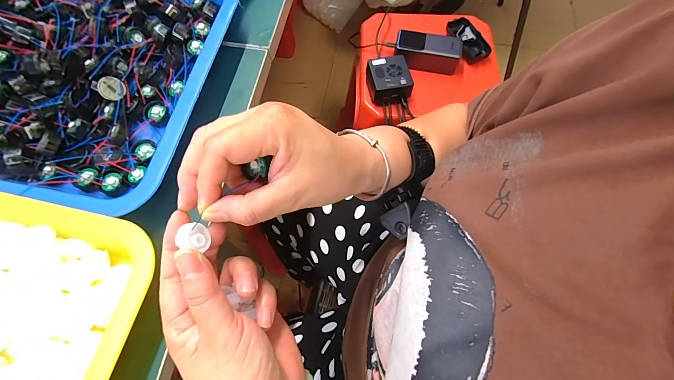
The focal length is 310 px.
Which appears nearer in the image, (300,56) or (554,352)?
(554,352)

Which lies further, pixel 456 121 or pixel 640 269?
pixel 456 121

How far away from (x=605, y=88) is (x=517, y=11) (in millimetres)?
1570

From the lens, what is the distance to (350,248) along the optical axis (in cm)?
45.2

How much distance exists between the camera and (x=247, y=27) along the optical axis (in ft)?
1.100

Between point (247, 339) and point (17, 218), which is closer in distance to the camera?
point (247, 339)

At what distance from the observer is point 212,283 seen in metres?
0.190

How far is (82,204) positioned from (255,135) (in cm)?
14.6

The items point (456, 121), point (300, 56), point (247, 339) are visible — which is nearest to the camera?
point (247, 339)

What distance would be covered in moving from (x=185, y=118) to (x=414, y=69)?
0.518m

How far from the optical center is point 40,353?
20.6cm

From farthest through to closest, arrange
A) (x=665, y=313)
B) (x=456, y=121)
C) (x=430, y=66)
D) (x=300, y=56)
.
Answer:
(x=300, y=56)
(x=430, y=66)
(x=456, y=121)
(x=665, y=313)

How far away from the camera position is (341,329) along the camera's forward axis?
41.8 cm

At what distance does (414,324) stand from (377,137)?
14.4 centimetres

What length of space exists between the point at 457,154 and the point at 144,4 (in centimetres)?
33.3

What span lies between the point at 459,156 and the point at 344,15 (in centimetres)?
131.9

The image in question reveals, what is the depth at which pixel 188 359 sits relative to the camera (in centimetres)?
19.0

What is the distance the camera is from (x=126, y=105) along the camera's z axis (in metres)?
0.274

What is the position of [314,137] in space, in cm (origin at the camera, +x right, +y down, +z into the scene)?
(-1.5, -3.4, 20.4)

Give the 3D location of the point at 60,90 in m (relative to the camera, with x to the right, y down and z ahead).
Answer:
(-0.231, -0.083, 0.261)

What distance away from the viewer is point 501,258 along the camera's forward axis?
17.9 cm

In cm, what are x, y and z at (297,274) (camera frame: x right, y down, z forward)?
(-8.4, 17.8, 66.2)

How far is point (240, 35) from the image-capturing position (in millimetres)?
329
